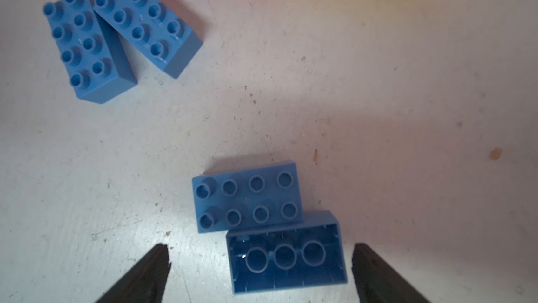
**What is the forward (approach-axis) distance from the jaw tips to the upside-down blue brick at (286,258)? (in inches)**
0.7 inches

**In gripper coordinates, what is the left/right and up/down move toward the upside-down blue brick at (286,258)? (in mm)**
right: 14 millimeters / down: 27 millimeters

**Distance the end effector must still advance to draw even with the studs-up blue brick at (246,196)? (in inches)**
1.4 inches

